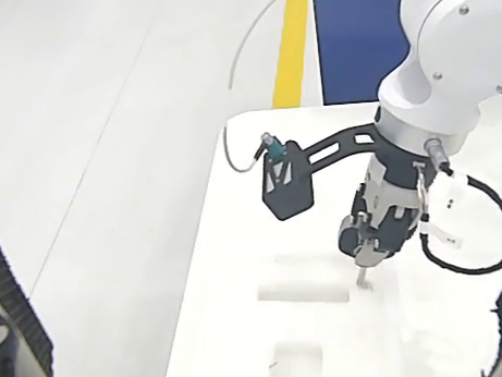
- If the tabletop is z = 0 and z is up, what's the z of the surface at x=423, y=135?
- 9.4 inches.
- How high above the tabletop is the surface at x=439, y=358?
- 0.0 inches.
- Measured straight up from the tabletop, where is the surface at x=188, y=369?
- 1.0 inches.
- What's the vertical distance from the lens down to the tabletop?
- 19.6 inches.
